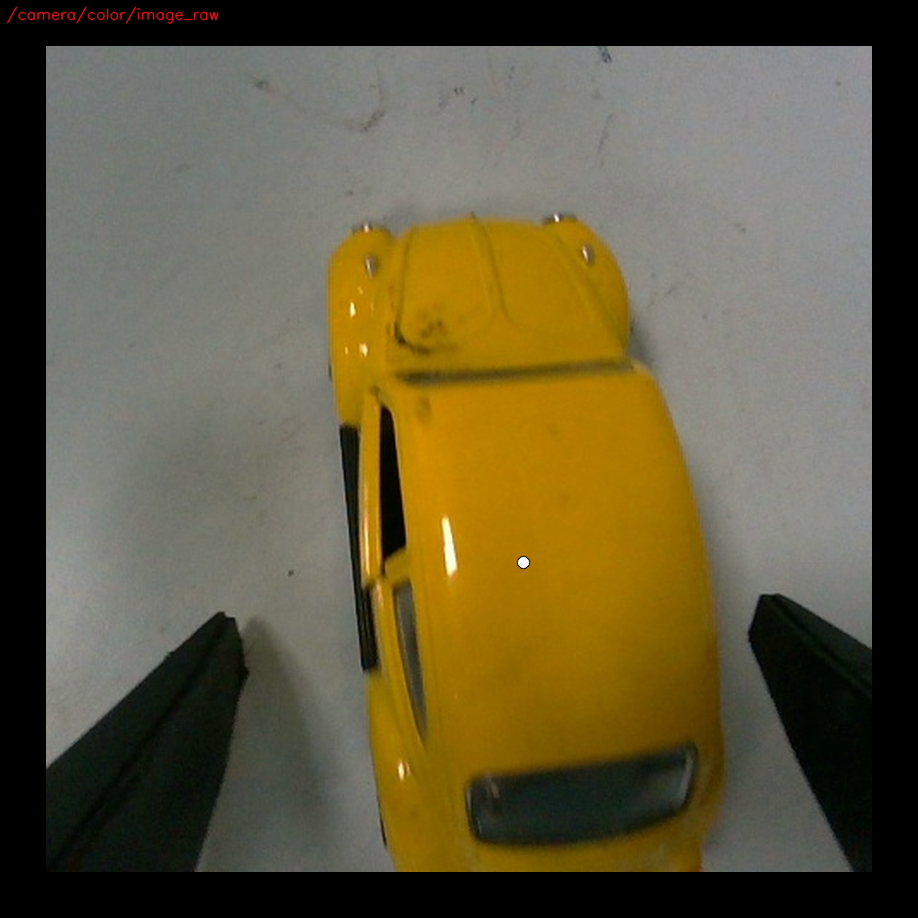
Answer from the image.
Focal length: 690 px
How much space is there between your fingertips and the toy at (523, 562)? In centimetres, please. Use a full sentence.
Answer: The distance from the fingertips to the toy at (523, 562) is 3.0 centimeters.
